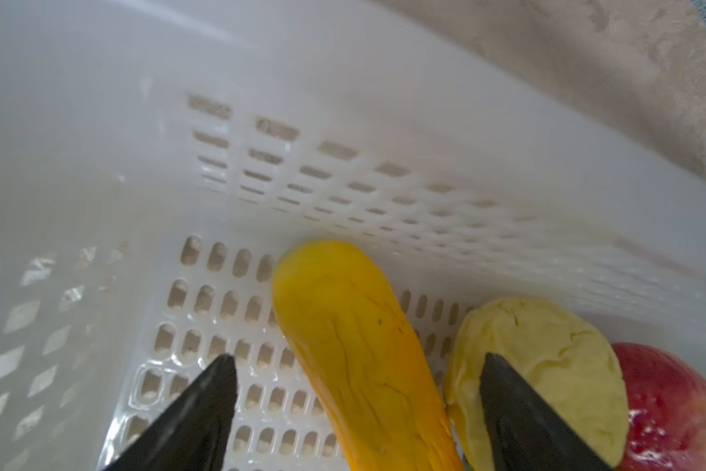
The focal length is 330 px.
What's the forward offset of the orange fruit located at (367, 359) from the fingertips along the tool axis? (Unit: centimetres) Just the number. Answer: 0.9
